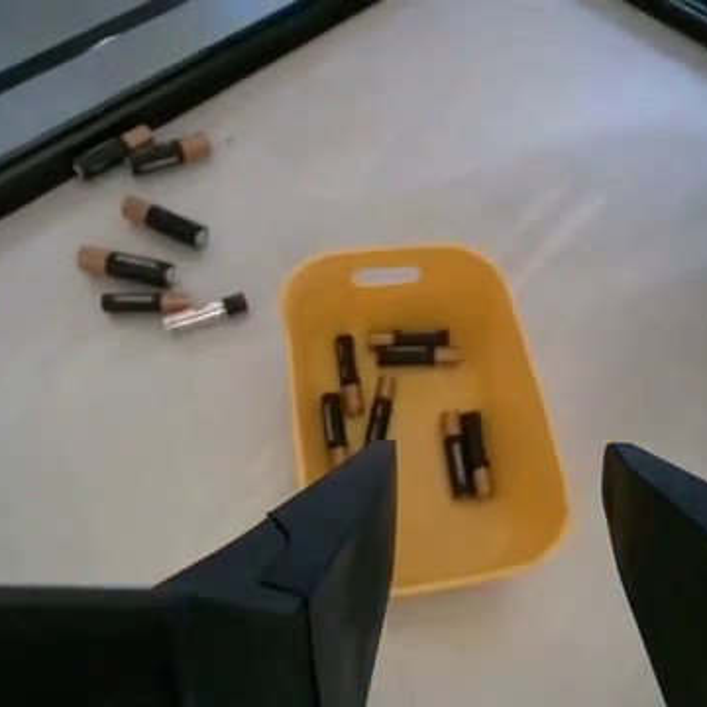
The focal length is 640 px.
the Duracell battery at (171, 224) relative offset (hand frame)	15cm left, 1cm up, 26cm forward
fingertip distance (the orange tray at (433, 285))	22cm
